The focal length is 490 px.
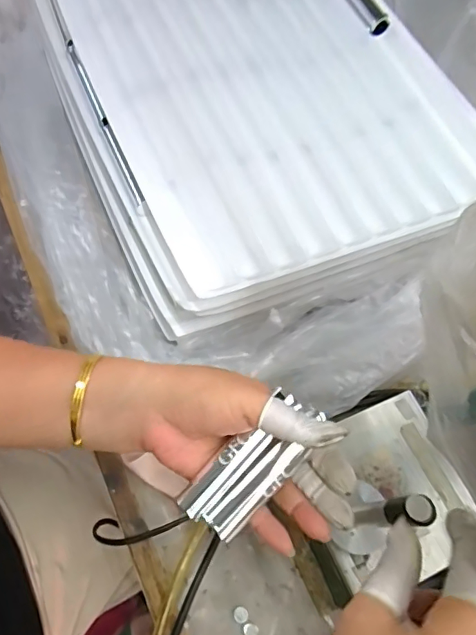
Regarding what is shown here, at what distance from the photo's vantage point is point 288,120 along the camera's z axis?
1.445ft

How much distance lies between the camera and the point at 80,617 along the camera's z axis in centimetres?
44.0

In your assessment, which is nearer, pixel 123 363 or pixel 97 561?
pixel 123 363

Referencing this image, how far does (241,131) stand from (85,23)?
187 mm

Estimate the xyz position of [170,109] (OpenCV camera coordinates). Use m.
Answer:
(-0.060, -0.182, 0.427)

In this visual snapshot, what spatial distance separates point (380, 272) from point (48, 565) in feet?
1.27

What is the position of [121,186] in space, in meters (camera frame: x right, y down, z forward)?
(-0.100, -0.111, 0.410)

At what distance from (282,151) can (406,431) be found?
0.26 meters

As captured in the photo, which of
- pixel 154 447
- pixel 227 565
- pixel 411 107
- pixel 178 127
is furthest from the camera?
pixel 411 107

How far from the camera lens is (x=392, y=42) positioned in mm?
509

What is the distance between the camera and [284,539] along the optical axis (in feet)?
0.94

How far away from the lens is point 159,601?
13.42 inches

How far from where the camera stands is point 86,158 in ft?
1.38

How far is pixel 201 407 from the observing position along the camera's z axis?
273 millimetres

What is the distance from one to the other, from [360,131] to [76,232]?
0.893 feet

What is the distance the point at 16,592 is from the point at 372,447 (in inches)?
11.57

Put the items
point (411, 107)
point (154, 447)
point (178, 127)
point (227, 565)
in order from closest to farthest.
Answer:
point (154, 447)
point (227, 565)
point (178, 127)
point (411, 107)

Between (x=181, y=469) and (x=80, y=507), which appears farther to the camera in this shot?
(x=80, y=507)

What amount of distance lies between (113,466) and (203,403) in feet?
0.49

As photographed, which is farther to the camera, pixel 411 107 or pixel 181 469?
pixel 411 107

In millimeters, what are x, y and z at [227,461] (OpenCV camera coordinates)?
(-7, 84, 283)

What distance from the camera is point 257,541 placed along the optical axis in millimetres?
393

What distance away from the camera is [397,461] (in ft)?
1.29
